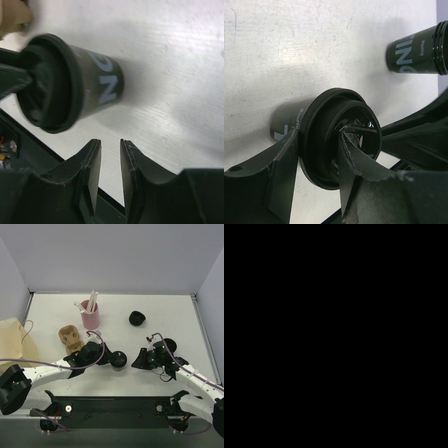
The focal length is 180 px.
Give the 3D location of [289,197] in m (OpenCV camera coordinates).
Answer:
(-0.028, 0.052, 0.108)

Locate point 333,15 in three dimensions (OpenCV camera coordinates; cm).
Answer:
(-0.3, -14.3, 27.2)

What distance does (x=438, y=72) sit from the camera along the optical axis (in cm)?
31.7

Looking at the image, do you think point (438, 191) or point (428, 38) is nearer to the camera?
point (438, 191)

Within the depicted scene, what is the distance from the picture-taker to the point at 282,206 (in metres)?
0.092

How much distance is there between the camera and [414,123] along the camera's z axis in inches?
8.99

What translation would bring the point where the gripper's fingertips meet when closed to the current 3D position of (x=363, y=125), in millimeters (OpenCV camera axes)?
(40, -7, 22)

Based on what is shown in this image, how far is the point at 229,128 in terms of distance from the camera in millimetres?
183

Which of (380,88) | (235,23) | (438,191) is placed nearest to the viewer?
(438,191)

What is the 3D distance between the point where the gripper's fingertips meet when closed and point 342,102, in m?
0.033

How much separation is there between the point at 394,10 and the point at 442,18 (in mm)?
301

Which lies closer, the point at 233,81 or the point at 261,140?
the point at 233,81

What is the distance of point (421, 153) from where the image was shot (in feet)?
0.689

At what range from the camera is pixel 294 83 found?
0.767 ft

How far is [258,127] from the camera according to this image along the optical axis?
0.205 m

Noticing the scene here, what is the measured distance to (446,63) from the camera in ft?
1.140

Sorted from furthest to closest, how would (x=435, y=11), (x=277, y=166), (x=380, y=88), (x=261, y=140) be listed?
(x=435, y=11), (x=380, y=88), (x=261, y=140), (x=277, y=166)

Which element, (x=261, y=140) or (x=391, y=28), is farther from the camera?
(x=391, y=28)

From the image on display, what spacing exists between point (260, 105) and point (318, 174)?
0.364 ft

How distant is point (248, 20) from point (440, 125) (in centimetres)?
23.0

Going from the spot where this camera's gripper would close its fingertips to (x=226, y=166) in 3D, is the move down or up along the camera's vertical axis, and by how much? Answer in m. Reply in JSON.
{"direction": "down", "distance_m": 0.038}

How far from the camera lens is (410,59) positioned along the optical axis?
33.3cm

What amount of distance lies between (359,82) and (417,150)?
0.155 m

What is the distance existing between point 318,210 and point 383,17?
0.363 m

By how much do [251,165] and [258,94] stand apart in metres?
0.144

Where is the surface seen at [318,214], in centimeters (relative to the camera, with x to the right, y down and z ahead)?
(-2.8, 15.7, 27.6)

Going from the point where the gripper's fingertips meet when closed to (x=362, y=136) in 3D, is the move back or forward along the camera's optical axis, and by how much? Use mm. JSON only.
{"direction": "forward", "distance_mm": 21}
